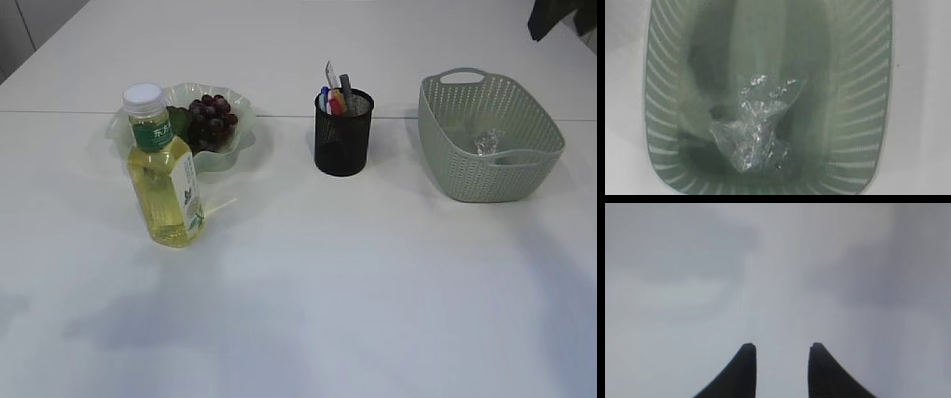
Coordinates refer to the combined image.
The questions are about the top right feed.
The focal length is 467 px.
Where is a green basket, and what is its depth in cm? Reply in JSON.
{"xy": [672, 91], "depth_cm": 36.1}
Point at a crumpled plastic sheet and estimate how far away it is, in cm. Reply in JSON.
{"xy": [755, 123], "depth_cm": 34.4}
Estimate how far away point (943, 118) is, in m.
0.383
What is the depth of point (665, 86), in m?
0.342
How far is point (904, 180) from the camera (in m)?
0.378
